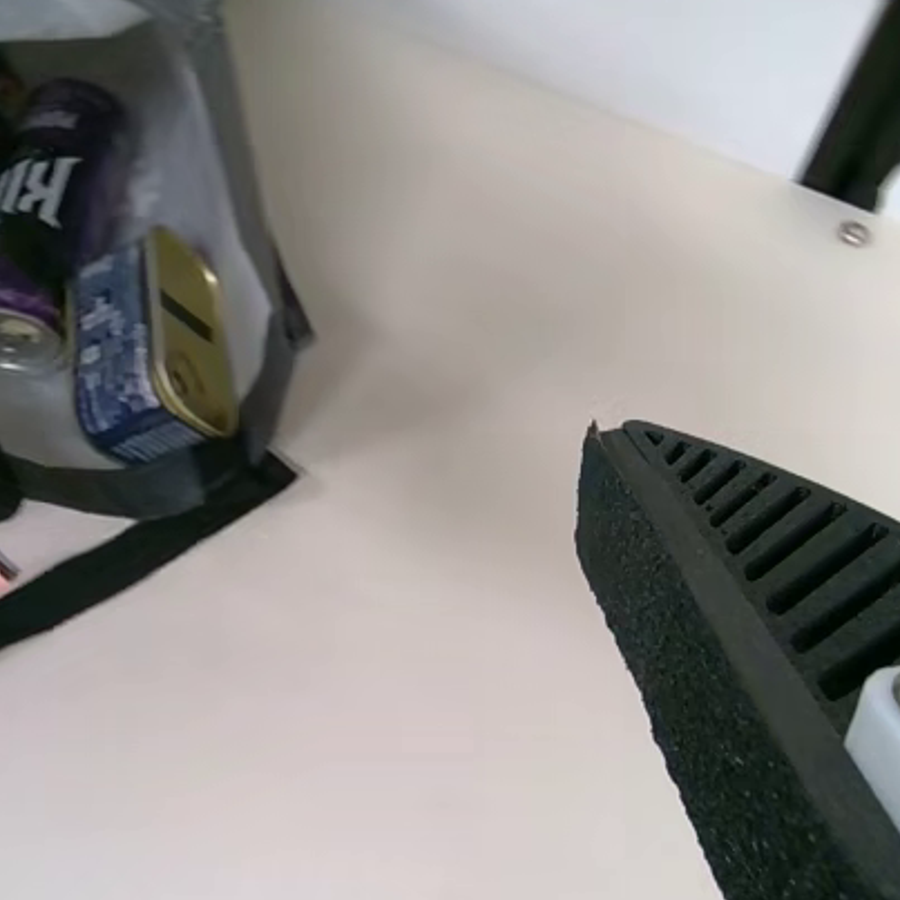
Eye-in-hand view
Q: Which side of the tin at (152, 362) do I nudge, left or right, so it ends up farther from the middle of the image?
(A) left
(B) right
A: B
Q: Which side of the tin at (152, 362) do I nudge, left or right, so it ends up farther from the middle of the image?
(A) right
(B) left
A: A
